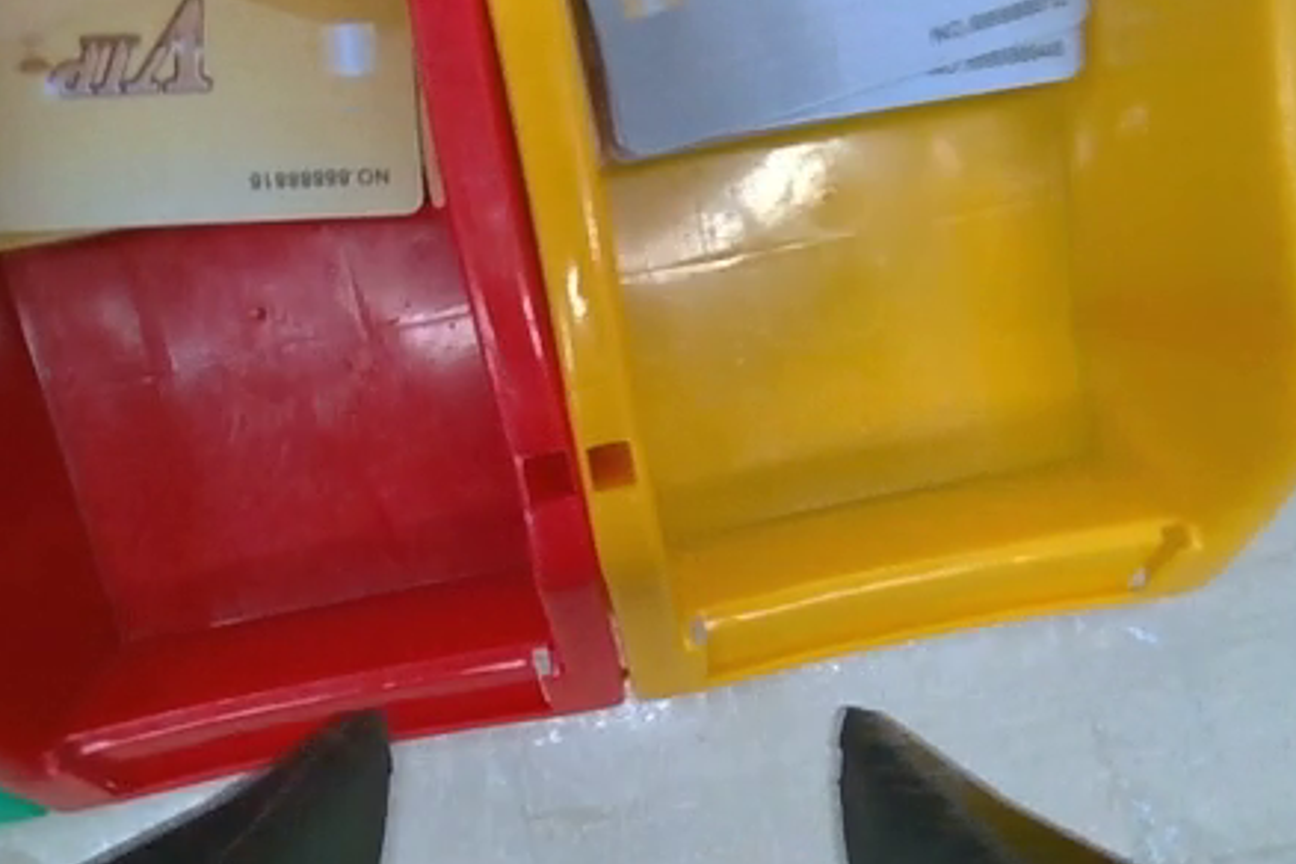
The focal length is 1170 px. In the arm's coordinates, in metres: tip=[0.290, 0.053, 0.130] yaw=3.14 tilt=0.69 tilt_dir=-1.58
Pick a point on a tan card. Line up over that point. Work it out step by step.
Tan card: at (131, 60)
Where the gripper would land: (613, 646)
Gap right in the picture ≈ -0.083 m
Gap up in the picture ≈ 0.099 m
Picture right, in the arm's axes = (cos(yaw), sin(yaw)) = (cos(3.14), sin(3.14)) = (-1.000, 0.002)
Picture up, in the arm's axes = (-sin(yaw), cos(yaw)) = (-0.002, -1.000)
Move = gap right · picture right + gap up · picture up = -0.083 · (-1.000, 0.002) + 0.099 · (-0.002, -1.000) = (0.083, -0.099) m
Target = tip + move = (0.290, 0.053) + (0.083, -0.099) = (0.373, -0.046) m
Length of the move = √(0.083² + (-0.099)²) = 0.129 m
Lined up already (within 0.02 m)? 0.129 ≥ 0.02, so no
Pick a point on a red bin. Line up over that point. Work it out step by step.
Red bin: at (137, 504)
Where the gripper would land: (613, 646)
Gap right in the picture ≈ -0.103 m
Gap up in the picture ≈ 0.018 m
Picture right, in the arm's axes = (cos(yaw), sin(yaw)) = (cos(3.14), sin(3.14)) = (-1.000, 0.002)
Picture up, in the arm's axes = (-sin(yaw), cos(yaw)) = (-0.002, -1.000)
Move = gap right · picture right + gap up · picture up = -0.103 · (-1.000, 0.002) + 0.018 · (-0.002, -1.000) = (0.103, -0.018) m
Target = tip + move = (0.290, 0.053) + (0.103, -0.018) = (0.393, 0.035) m
Length of the move = √(0.103² + (-0.018)²) = 0.105 m
Lined up already (within 0.02 m)? 0.105 ≥ 0.02, so no
